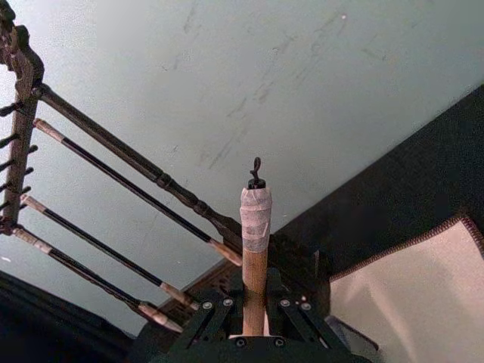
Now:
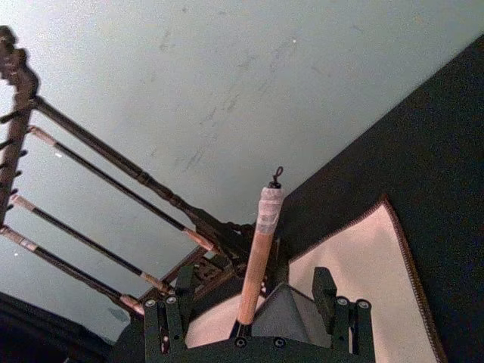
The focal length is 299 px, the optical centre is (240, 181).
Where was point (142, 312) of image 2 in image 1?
[162, 322]
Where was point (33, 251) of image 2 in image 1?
[47, 253]
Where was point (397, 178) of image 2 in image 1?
[478, 187]
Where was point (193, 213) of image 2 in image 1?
[220, 222]
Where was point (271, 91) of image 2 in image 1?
[312, 78]
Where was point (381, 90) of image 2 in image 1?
[449, 76]
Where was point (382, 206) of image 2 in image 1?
[460, 223]
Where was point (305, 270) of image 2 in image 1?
[352, 294]
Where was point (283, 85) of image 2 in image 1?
[326, 70]
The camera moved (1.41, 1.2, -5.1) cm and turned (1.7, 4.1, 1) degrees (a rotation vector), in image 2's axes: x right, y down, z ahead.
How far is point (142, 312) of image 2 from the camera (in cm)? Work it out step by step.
In image 1: (162, 322)
Lens distortion: small
Corrected for the turn = (162, 322) rotated by (-1.7, -4.1, -1) degrees = (140, 338)
Parallax in y = 338 - 312 = 26 px
Pixels from centre = 338 - 181 = 157 px
Depth = (focal length · move down - pixels from centre · move ahead) / parallax = (299 · 1.2 - 157 · (-5.1)) / 26 = (358.8 - (-800.7)) / 26 = 1159.5 / 26 = 44.6 cm
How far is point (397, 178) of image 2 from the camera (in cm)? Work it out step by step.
In image 1: (478, 187)
Lens distortion: small
Corrected for the turn = (478, 187) rotated by (-1.7, -4.1, -1) degrees = (445, 192)
Parallax in x = 445 - 397 = 48 px
Pixels from centre = 445 - 240 = 205 px
Depth = (focal length · move right - pixels from centre · move ahead) / parallax = (299 · 1.41 - 205 · (-5.1)) / 48 = (421.59 - (-1045.5)) / 48 = 1467.09 / 48 = 30.6 cm
